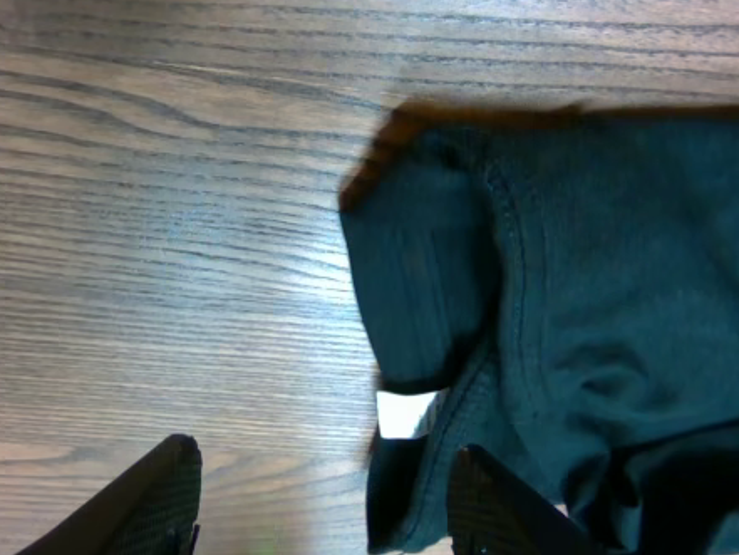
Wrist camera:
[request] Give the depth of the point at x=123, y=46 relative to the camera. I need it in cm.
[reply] 12.7 centimeters
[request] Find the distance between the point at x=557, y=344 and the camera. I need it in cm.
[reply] 18.7 centimeters
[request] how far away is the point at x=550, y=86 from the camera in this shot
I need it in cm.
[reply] 14.7 centimeters
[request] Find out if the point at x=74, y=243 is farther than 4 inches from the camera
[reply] Yes
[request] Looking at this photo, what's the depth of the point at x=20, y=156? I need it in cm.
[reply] 14.1 centimeters
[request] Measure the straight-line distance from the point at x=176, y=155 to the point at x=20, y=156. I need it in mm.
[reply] 42 millimeters
